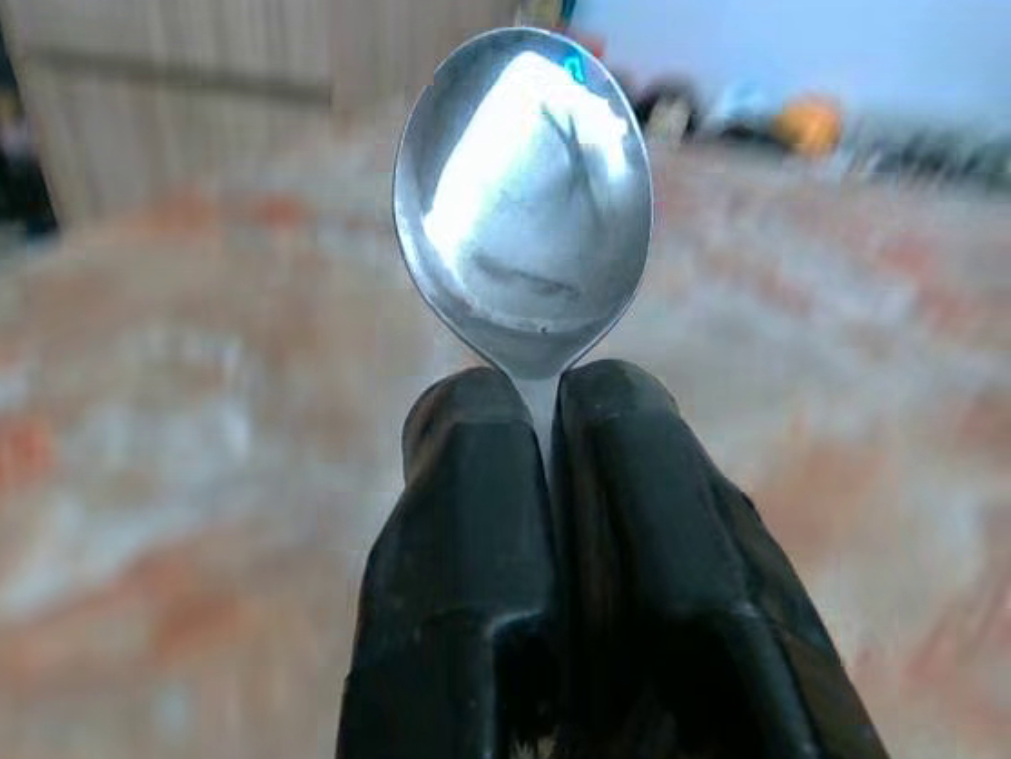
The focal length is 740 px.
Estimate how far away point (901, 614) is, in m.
0.255
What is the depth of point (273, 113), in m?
0.922
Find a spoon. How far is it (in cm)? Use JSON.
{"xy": [521, 197], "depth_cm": 11.3}
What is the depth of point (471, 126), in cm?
11.2
